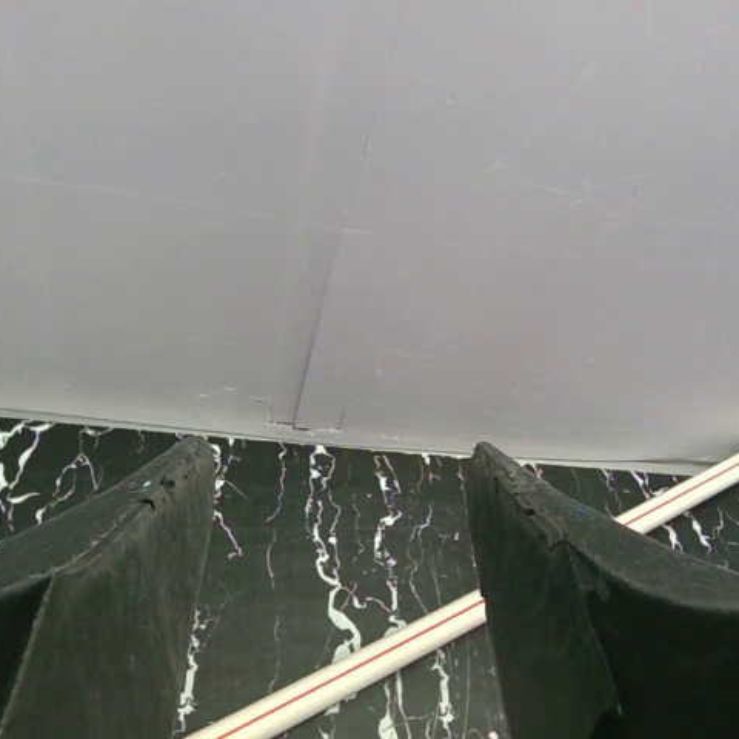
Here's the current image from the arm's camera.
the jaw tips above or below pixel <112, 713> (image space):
Above.
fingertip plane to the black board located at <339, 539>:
176 millimeters.
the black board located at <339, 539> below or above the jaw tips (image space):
Below.
